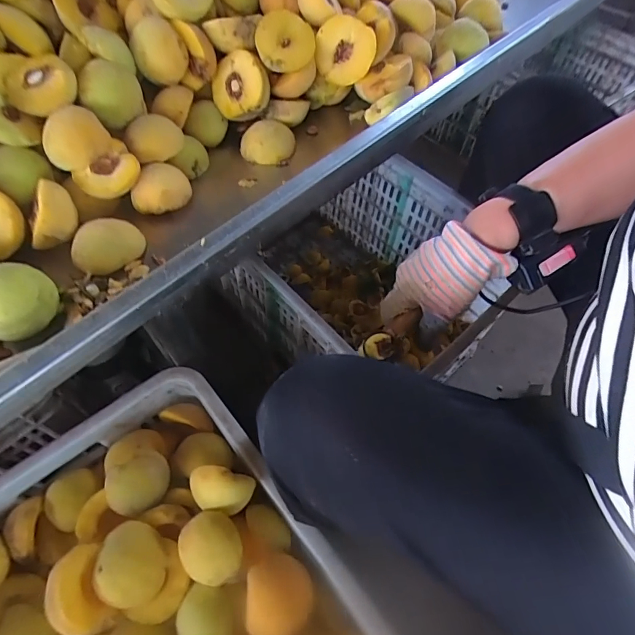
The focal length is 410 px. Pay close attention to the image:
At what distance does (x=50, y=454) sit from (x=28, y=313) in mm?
193

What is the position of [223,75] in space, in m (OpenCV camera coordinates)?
(-0.114, -0.293, 0.499)

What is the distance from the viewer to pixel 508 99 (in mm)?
485

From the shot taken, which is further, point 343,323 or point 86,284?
point 343,323

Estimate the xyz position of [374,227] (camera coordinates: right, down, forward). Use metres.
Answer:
(0.118, -0.185, 0.845)

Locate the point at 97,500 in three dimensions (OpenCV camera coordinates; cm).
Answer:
(-22.8, 18.9, 42.6)

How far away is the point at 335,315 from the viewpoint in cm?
80.4

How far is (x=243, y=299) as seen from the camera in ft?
2.375

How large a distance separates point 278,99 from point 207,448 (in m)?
0.431

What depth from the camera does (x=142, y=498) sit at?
0.425 meters

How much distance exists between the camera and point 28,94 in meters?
0.413

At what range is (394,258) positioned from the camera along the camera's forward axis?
852 mm

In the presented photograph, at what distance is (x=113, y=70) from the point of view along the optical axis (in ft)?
1.384

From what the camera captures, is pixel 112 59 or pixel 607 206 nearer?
pixel 607 206

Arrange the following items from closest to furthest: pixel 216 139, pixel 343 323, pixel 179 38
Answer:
pixel 179 38 → pixel 216 139 → pixel 343 323

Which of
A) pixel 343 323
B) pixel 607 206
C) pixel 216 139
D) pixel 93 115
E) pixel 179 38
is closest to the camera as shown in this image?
pixel 607 206

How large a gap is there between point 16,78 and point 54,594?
19.63 inches

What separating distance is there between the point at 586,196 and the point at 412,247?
0.438 metres

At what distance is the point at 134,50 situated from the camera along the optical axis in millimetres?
460

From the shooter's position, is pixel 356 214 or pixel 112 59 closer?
pixel 112 59

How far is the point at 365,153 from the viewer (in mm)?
447

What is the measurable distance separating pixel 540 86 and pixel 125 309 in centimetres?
50.9

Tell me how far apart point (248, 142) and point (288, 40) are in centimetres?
12.1
